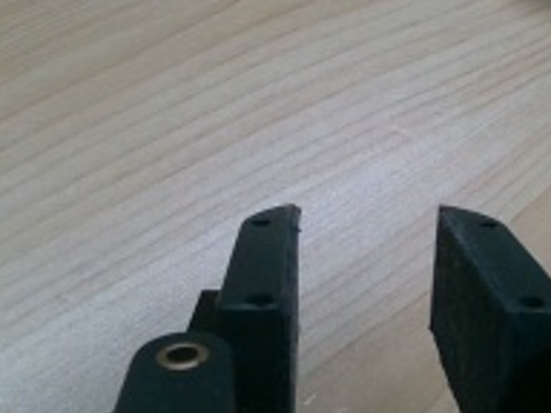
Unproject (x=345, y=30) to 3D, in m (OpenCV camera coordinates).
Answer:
(0.024, -0.059, 0.208)

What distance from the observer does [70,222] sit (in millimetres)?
161

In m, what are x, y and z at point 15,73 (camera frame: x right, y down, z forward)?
(-0.075, -0.039, 0.186)

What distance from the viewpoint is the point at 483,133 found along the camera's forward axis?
0.618ft

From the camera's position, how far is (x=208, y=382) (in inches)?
2.58

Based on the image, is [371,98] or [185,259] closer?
[185,259]

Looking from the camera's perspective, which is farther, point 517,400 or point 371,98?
point 371,98

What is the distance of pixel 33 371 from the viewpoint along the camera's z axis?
140 mm

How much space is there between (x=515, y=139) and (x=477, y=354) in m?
0.125

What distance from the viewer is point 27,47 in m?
0.192

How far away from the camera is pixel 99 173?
16.9 cm

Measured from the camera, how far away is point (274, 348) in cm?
7.5

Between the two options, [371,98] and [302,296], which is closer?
[302,296]

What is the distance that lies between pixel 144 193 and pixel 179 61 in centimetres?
4.9

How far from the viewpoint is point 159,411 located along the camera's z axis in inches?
2.42

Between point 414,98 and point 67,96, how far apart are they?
0.104 metres

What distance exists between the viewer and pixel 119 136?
0.580ft

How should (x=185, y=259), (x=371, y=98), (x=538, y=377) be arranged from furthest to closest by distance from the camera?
1. (x=371, y=98)
2. (x=185, y=259)
3. (x=538, y=377)

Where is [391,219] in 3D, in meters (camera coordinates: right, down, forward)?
(0.032, 0.004, 0.169)

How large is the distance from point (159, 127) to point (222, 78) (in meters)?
0.026

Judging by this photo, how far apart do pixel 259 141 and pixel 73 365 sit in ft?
0.256

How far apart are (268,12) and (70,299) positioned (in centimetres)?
11.5

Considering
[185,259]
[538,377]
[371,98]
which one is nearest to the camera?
[538,377]
